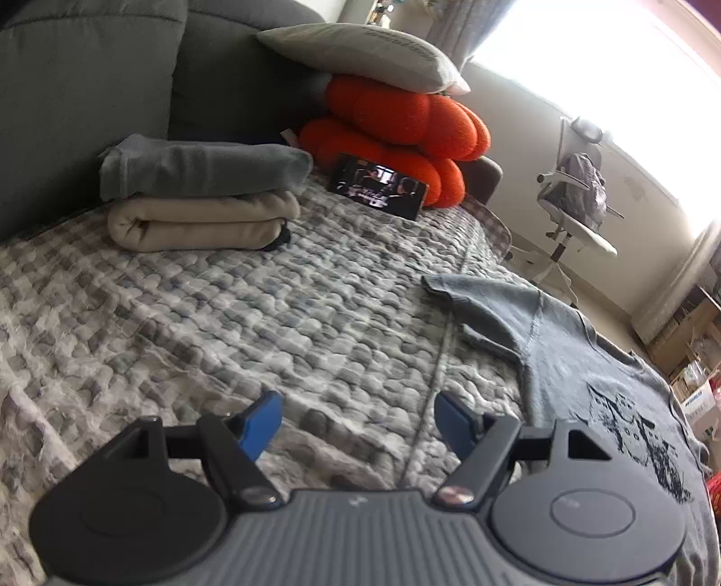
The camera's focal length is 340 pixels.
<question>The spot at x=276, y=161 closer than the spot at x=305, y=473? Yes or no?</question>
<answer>No</answer>
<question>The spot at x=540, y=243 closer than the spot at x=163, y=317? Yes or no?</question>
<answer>No</answer>
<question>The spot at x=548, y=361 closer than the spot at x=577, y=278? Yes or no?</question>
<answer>Yes</answer>
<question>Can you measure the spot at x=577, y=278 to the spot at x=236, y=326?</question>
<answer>254.7 centimeters</answer>
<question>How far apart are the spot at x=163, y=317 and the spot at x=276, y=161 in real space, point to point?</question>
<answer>16.9 centimeters</answer>
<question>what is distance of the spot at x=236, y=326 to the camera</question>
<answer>24.9 centimeters</answer>
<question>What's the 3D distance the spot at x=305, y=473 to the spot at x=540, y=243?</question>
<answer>244.2 centimeters</answer>
